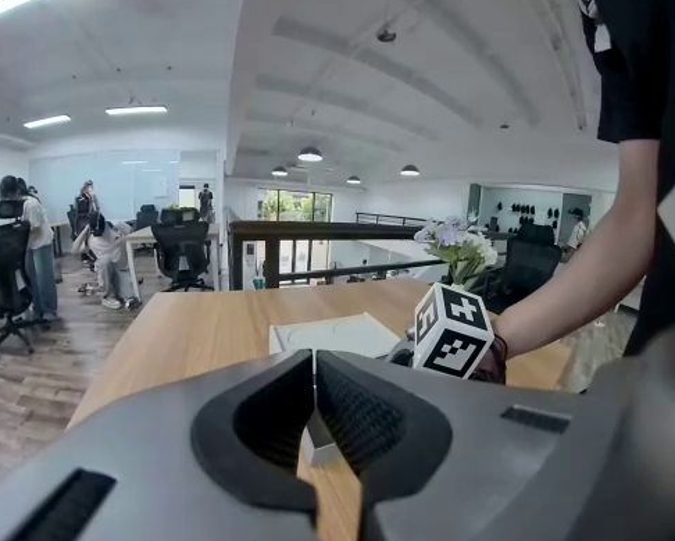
How far are pixel 440,327 and pixel 468,125 from each other? Use metres. 6.77
Quick one: pixel 268,134 nearer the lens than pixel 277,194? True or false? True
What's the distance from my viewpoint to pixel 165,177? Use metres. 3.55
Tell me the distance between the camera and pixel 440,327. Use metres. 0.20
Estimate how far from the lens pixel 265,99 is. Use metres. 3.58
Distance of pixel 277,194 relative to pixel 165,177? Use metres. 3.22
Please report the distance between the lens and pixel 468,125. Use metres. 4.49
